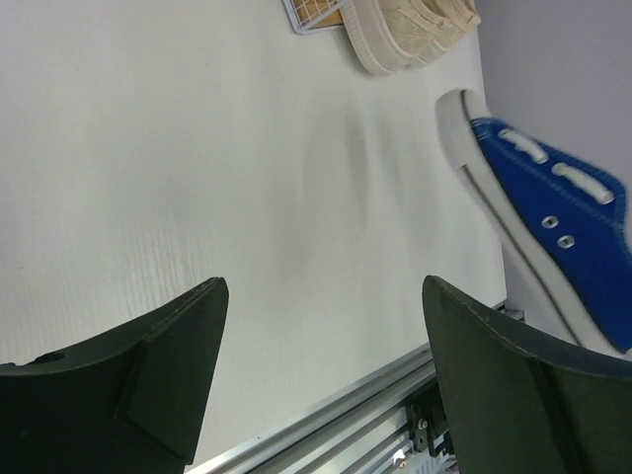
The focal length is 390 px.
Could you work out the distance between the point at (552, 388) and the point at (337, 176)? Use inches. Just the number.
14.3
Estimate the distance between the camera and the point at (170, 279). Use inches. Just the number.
11.1
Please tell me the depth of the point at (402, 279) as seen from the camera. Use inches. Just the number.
19.1
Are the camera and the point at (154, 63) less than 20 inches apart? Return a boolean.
True
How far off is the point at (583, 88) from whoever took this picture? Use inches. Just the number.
25.0
